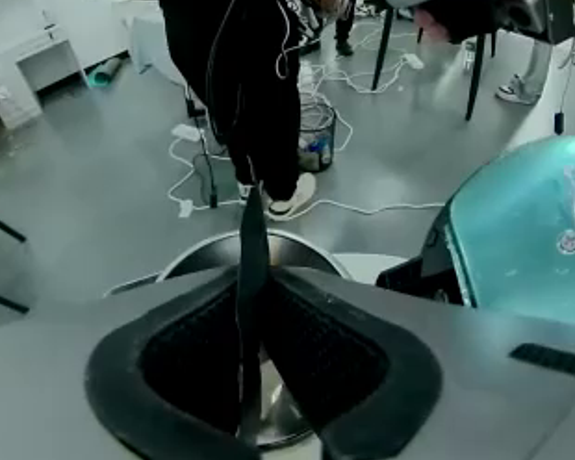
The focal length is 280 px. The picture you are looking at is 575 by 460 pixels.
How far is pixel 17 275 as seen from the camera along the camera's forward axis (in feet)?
3.74

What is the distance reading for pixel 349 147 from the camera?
1.48m

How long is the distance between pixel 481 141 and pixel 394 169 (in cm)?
58.6

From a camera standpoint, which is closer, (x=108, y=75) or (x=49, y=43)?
(x=49, y=43)

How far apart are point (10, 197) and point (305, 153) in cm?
203.7

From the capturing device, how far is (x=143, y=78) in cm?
233.3

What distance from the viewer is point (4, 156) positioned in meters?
1.75

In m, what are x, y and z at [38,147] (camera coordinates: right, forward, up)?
(-2.099, 1.779, 0.536)

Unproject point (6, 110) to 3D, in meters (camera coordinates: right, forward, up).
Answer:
(-2.842, 1.851, 0.961)

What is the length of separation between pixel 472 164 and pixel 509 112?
0.66 meters

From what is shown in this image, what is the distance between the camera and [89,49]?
2.31 metres

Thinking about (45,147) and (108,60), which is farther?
(108,60)

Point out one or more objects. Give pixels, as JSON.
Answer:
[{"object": "lid", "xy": [574, 227]}]

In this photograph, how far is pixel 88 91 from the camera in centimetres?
233.0

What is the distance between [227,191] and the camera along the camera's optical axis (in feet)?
4.54

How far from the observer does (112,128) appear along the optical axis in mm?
1831

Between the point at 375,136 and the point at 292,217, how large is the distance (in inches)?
28.26

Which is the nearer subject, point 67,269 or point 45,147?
point 67,269
